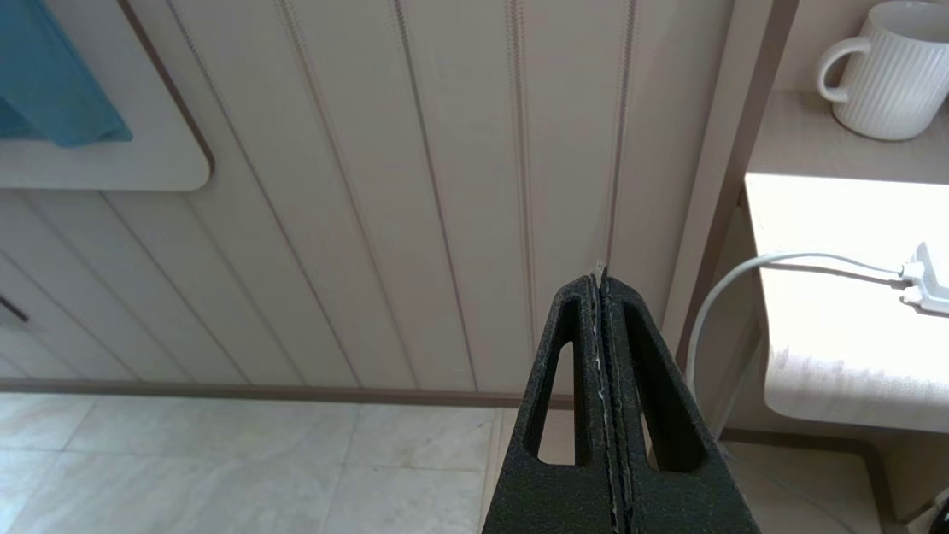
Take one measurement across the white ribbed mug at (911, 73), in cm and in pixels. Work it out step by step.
Real span ≈ 9.4 cm
Edge pixels: (849, 38), (946, 93)
Apparent span = √((946 - 849)² + (93 - 38)²) = 112 px
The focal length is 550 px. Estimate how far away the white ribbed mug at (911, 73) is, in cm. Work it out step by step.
Distance = focal length · real span / apparent span = 550 · 9.4 / 112 = 46.2 cm
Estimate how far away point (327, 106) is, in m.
0.61
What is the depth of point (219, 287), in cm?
84.0
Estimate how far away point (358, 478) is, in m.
0.97
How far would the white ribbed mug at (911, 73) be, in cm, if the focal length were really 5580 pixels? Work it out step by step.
Distance = focal length · real span / apparent span = 5580 · 9.4 / 112 = 468.3 cm
